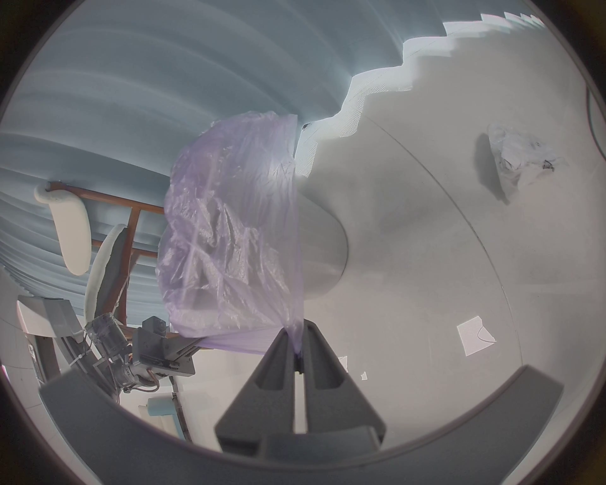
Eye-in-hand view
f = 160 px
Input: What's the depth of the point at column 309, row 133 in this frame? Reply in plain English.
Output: The distance from the camera to the point at column 309, row 133 is 419 millimeters.
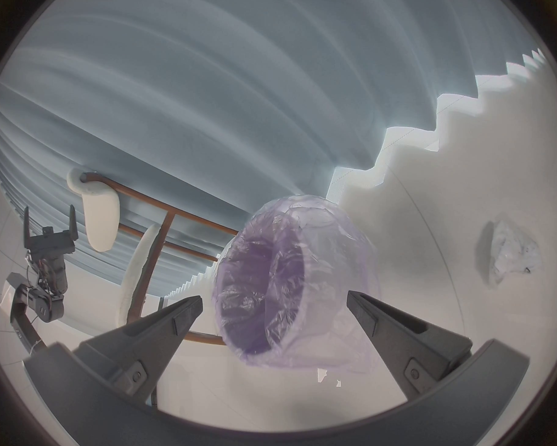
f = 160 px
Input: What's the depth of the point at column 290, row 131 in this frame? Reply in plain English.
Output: The distance from the camera to the point at column 290, row 131 is 351 millimeters.
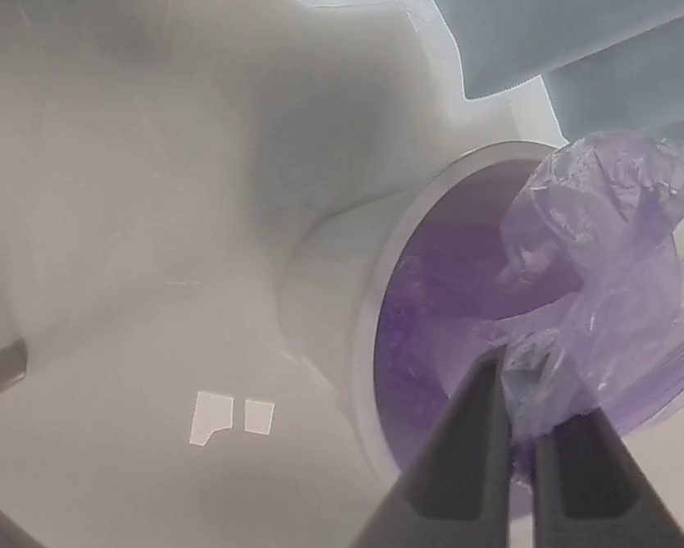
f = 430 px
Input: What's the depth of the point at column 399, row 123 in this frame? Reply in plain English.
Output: The distance from the camera to the point at column 399, row 123 is 445 millimeters.
